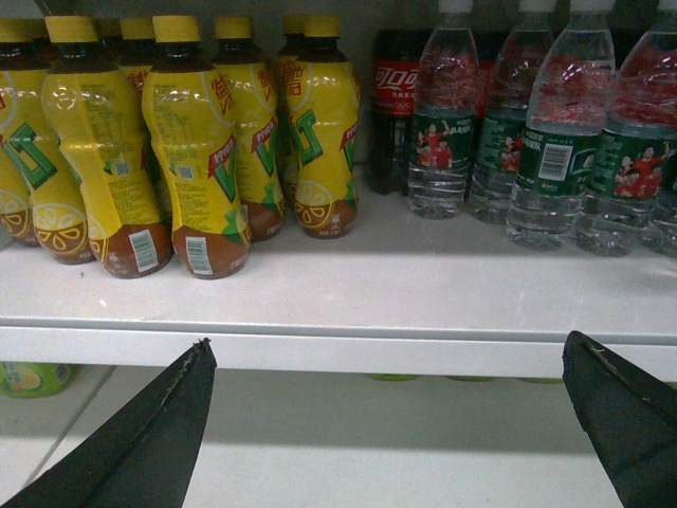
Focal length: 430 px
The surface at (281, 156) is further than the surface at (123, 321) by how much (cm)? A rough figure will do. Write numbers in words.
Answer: ten centimetres
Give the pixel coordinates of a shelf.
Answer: (349, 291)
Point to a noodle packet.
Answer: not in view
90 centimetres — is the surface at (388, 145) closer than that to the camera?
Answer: yes
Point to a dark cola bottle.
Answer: (394, 106)
